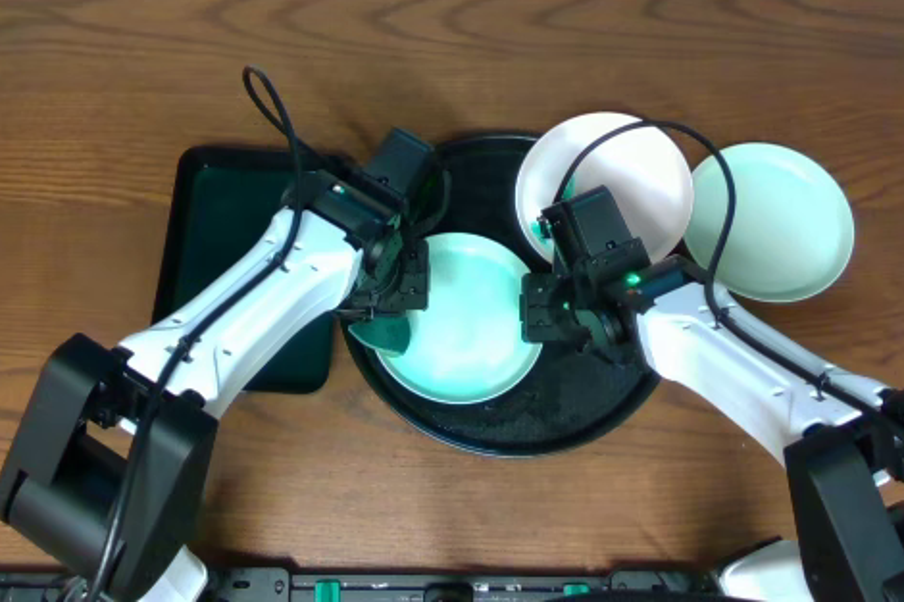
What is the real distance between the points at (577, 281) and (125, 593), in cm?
46.4
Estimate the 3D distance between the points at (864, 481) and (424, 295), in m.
0.394
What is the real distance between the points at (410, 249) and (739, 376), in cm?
32.4
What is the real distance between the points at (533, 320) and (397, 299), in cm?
13.7
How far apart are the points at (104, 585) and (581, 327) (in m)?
0.457
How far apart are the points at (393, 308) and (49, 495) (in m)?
0.366
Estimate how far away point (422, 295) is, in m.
0.765
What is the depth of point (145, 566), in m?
0.452
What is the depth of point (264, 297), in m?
0.517
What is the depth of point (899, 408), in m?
0.469
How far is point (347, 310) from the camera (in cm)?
77.5
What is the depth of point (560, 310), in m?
0.791
